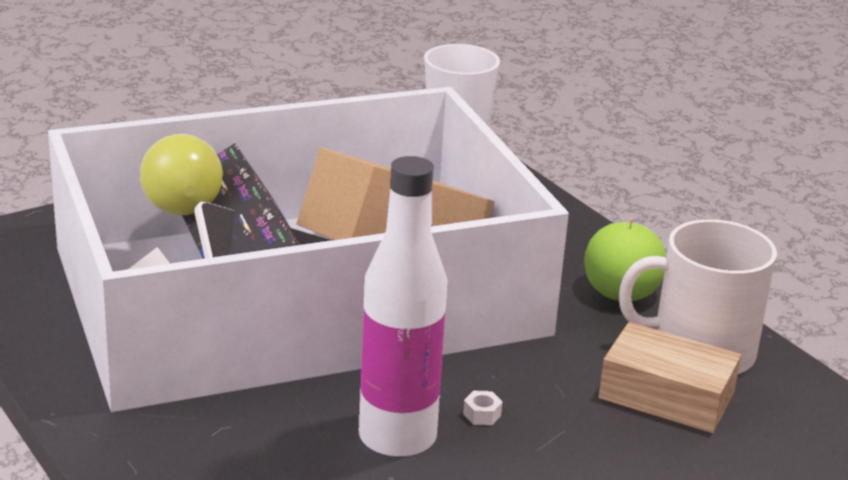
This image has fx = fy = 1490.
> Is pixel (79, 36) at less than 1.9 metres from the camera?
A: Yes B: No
B
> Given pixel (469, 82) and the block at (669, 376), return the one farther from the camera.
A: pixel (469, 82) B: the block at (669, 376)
A
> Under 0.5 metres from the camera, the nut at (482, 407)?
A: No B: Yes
A
